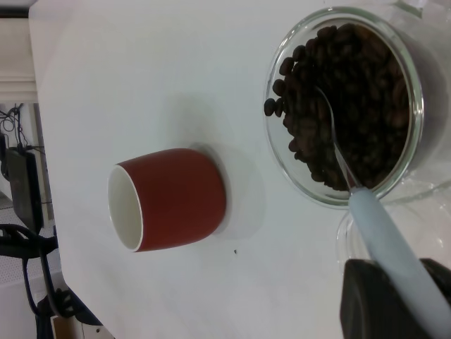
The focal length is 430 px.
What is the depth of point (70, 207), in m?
0.862
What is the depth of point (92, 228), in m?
0.762
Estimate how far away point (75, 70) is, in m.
0.691
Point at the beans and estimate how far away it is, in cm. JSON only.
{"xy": [352, 99], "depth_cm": 19.8}
